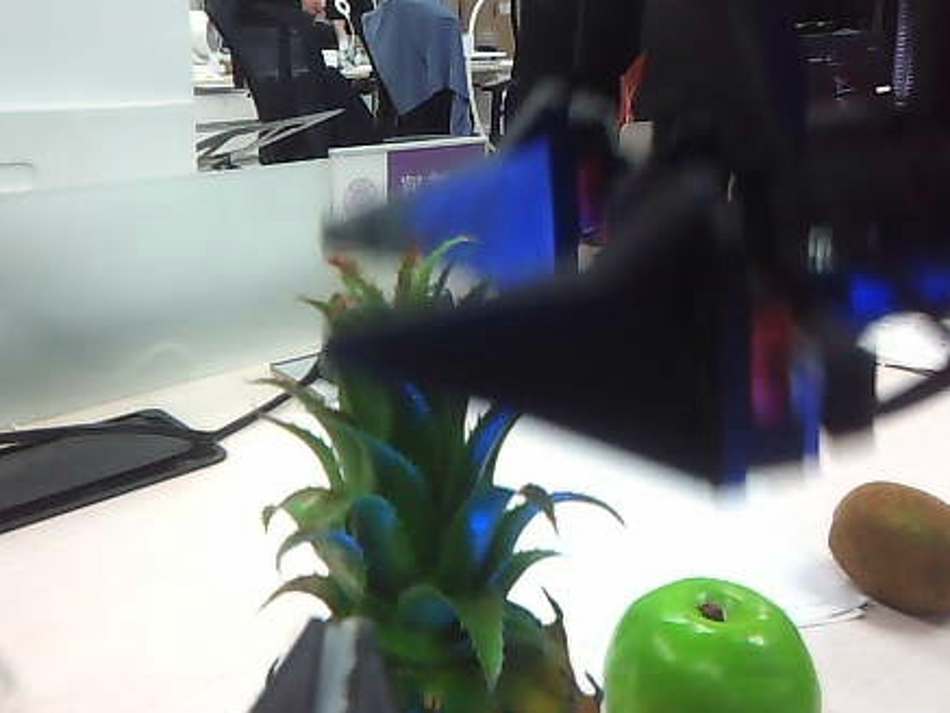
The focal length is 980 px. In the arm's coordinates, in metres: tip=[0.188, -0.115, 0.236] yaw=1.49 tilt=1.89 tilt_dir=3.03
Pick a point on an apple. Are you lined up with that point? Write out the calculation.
Apple: at (707, 672)
Going straight down, the gripper lands: below the image
Offset right in the image ≈ 0.092 m
Offset up in the image ≈ 0.223 m
Image right, in the arm's axes = (cos(yaw), sin(yaw)) = (cos(1.49), sin(1.49)) = (0.081, 0.997)
Image up, in the arm's axes = (-sin(yaw), cos(yaw)) = (-0.997, 0.081)
Move = offset right · image right + offset up · image up = 0.092 · (0.081, 0.997) + 0.223 · (-0.997, 0.081) = (-0.215, 0.110) m
Target = tip + move = (0.188, -0.115) + (-0.215, 0.110) = (-0.027, -0.005) m
Length of the move = √((-0.215)² + 0.110²) = 0.242 m
Lined up (within 0.02 m)? 0.242 ≥ 0.02, so no
